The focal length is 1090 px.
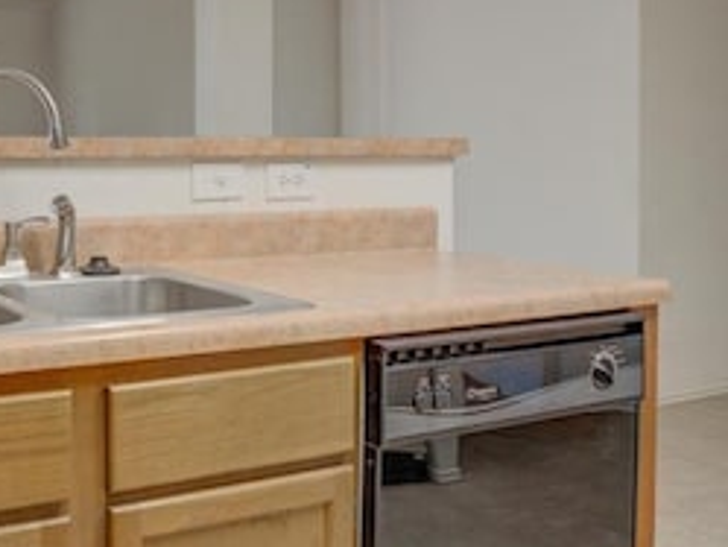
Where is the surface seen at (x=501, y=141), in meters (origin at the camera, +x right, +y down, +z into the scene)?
(0.60, -0.60, 5.05)

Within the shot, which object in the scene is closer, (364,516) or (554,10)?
(364,516)

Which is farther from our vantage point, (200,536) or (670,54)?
(670,54)

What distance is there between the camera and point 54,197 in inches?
74.8

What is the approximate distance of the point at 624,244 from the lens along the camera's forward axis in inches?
181

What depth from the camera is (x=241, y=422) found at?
1430 millimetres

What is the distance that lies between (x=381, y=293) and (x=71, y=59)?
305 inches

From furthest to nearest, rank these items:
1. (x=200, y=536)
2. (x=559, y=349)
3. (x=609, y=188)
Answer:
1. (x=609, y=188)
2. (x=559, y=349)
3. (x=200, y=536)

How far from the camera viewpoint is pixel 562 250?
484cm

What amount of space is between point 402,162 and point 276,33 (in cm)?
404

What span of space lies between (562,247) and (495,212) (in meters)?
0.39

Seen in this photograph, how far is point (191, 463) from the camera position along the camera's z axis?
4.56ft

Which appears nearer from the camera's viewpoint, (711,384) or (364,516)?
(364,516)

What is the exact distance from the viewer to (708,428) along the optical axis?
439 centimetres

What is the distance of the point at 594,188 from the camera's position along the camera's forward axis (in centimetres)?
470

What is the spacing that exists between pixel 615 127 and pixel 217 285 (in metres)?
3.15

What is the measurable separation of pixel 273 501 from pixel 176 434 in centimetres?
18

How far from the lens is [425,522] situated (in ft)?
5.32

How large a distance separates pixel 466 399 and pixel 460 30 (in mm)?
3820

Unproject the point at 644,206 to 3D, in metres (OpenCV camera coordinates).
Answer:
(1.09, -0.27, 4.56)

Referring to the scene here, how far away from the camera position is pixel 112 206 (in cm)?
200

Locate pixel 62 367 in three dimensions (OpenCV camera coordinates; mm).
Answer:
(-361, 114, 1273)

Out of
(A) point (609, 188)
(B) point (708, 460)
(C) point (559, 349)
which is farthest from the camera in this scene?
(A) point (609, 188)
